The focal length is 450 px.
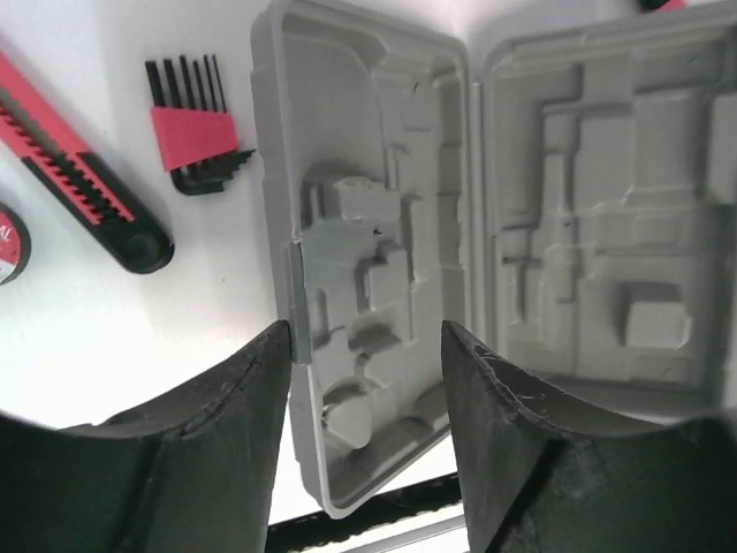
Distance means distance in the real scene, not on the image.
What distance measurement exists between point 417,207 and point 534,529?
0.17 meters

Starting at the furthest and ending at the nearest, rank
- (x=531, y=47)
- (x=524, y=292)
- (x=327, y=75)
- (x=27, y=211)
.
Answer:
1. (x=524, y=292)
2. (x=531, y=47)
3. (x=27, y=211)
4. (x=327, y=75)

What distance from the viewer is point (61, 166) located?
18.9 cm

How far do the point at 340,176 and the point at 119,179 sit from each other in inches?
4.08

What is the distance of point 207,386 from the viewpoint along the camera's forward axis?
9.2 centimetres

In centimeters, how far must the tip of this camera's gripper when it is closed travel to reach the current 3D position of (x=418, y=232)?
9.2

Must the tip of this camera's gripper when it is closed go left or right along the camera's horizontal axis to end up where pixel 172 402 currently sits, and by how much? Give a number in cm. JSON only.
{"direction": "left", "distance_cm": 3.5}

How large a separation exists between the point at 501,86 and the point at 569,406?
20.0 centimetres

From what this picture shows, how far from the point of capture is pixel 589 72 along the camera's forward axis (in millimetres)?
218

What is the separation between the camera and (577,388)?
25.6 centimetres

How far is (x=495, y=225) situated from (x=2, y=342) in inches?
9.91

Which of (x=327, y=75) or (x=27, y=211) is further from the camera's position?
(x=27, y=211)

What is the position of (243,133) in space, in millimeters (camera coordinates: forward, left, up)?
(217, 62, 70)

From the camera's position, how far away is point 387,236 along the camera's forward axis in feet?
0.70

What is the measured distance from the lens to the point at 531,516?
69 mm

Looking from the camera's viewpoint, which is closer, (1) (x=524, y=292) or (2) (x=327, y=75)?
(2) (x=327, y=75)

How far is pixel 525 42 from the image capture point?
22.4 centimetres

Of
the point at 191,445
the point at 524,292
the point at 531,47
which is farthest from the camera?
the point at 524,292

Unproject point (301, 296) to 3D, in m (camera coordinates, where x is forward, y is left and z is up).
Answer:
(0.167, 0.026, -0.007)

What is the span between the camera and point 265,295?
23.4 cm

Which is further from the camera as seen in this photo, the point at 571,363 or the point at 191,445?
the point at 571,363

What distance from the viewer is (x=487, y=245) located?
251 mm

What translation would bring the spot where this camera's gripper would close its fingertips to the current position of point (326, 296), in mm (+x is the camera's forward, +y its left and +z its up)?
(36, 16, 11)

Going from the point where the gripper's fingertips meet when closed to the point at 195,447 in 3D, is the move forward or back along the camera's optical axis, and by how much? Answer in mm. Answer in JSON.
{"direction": "back", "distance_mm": 81}

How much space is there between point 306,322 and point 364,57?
4.55 inches

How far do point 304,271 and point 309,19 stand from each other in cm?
9.1

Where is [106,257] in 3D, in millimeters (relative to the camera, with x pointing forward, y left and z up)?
(211, 126, 9)
